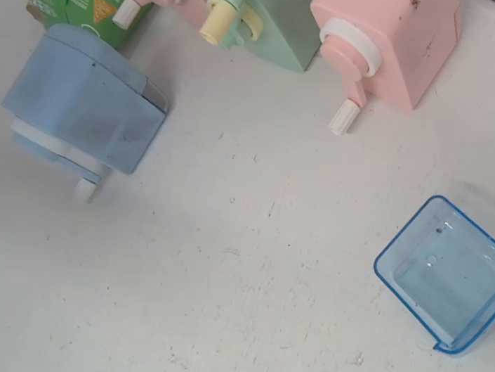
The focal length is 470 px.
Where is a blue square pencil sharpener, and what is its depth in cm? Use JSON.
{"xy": [82, 102], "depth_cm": 27.6}
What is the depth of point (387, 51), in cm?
23.5
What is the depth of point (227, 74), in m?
0.34
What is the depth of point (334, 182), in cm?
28.2
